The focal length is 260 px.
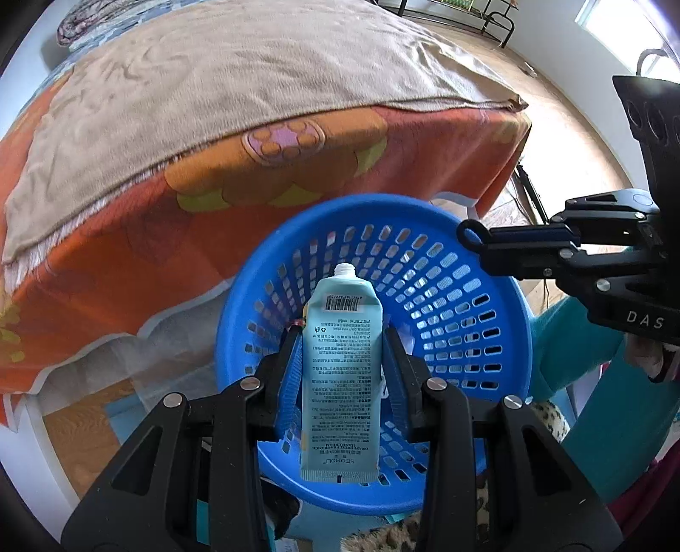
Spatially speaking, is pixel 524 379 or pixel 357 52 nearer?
pixel 524 379

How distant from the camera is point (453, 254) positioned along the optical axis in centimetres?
23.4

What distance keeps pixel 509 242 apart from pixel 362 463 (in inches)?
5.27

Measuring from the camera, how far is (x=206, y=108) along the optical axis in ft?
0.480

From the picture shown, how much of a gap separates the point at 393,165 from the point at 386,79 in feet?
0.282

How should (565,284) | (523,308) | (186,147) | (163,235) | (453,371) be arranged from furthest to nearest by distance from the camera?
(453,371) > (523,308) > (163,235) > (186,147) > (565,284)

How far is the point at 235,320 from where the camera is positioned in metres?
0.159

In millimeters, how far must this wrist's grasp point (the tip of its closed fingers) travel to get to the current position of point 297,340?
31

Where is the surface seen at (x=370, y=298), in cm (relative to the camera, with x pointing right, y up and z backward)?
(1.4, -1.4, -11.9)

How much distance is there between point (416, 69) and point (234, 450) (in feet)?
1.064

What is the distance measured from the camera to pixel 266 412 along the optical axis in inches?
2.67

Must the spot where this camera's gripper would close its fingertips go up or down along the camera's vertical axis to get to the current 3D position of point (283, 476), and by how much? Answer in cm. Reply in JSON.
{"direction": "down", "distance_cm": 9.7}

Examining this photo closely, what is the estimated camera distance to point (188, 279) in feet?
0.744

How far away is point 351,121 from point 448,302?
8.56 inches

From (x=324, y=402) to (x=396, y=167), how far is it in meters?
0.219

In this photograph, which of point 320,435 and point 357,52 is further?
point 357,52

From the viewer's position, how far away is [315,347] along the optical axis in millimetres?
110

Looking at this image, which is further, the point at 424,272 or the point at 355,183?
the point at 424,272

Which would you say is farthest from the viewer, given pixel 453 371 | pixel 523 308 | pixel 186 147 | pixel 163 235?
pixel 453 371

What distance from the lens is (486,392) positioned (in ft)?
0.667

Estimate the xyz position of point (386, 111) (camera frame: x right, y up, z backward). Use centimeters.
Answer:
(3.7, 12.7, -18.2)

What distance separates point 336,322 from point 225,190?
11.5 centimetres

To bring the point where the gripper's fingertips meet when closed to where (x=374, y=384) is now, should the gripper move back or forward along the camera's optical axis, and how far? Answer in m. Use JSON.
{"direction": "back", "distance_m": 0.025}

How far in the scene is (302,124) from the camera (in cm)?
15.8

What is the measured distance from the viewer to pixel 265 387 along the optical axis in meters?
0.075

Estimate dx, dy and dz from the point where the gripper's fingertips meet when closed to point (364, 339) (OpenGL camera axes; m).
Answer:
(0.011, 0.004, 0.017)

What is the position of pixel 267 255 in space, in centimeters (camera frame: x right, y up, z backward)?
(-5.1, 0.9, -17.6)
